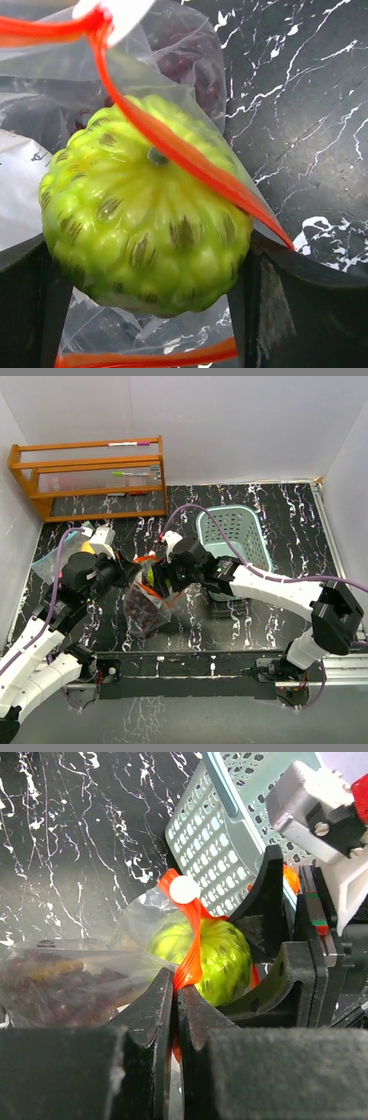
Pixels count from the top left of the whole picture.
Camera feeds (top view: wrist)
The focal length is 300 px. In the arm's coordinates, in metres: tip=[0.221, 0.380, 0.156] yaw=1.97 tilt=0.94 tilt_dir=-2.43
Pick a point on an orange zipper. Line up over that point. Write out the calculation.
Orange zipper: pixel (175, 153)
Spot straight below the gripper: (213, 204)
Gap right in the image ≈ 0.028 m (measured in the arm's xy plane; from this camera angle, the point appears left of the landing spot)
Gap up in the image ≈ 0.027 m
Image right, in the arm's axes = (cos(yaw), sin(yaw)) = (cos(1.97), sin(1.97)) = (-0.389, 0.921)
Image up, in the arm's axes = (-sin(yaw), cos(yaw)) = (-0.921, -0.389)
Move = gap right × image right + gap up × image up = 0.028 × (-0.389, 0.921) + 0.027 × (-0.921, -0.389) = (-0.036, 0.015) m
Goal = tip + move = (0.221, 0.380) + (-0.036, 0.015) = (0.185, 0.395) m
Length of the move = √((-0.036)² + 0.015²) = 0.039 m
Lined up already (within 0.02 m)? 0.039 ≥ 0.02, so no
